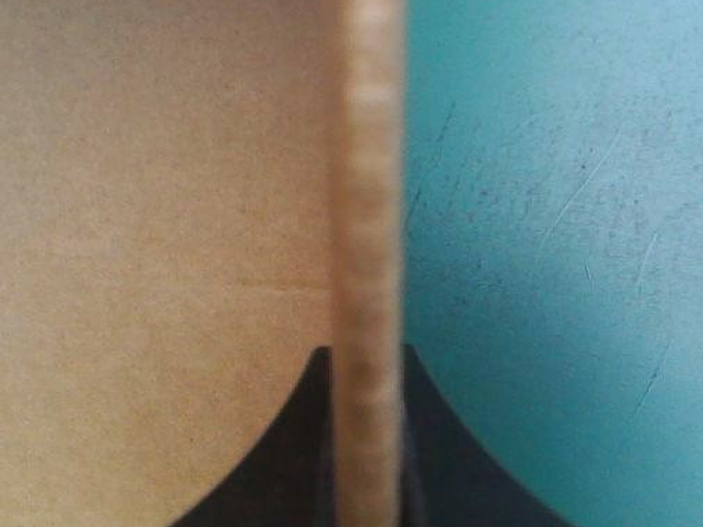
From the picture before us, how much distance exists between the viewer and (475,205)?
37.3cm

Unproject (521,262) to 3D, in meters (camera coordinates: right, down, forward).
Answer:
(0.089, -0.001, 0.359)

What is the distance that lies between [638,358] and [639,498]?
0.063m

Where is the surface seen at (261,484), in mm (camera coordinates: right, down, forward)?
(-10, 25, 79)

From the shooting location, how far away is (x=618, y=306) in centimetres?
33.9

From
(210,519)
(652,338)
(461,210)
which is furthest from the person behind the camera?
(461,210)

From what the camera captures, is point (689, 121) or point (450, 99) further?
point (450, 99)

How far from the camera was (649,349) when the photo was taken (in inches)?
13.02

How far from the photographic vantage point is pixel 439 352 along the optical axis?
0.367 meters

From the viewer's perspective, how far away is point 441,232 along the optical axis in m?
0.377

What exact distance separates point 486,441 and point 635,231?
128 millimetres

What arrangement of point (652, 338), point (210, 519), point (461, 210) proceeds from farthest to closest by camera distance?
point (461, 210)
point (652, 338)
point (210, 519)

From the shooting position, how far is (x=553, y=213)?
1.170ft

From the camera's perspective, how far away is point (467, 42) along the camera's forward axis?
0.389 meters

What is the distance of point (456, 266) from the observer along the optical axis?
37.1 cm

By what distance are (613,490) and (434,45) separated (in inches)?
9.97

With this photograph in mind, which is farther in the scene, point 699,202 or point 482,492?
point 699,202

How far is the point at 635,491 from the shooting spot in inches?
12.75

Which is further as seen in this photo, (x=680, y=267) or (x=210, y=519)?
(x=680, y=267)

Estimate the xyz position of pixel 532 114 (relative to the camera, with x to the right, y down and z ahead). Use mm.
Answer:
(99, -81, 369)

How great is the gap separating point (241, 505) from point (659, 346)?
0.299m

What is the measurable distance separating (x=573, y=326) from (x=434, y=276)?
2.97 inches

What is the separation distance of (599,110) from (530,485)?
193 millimetres
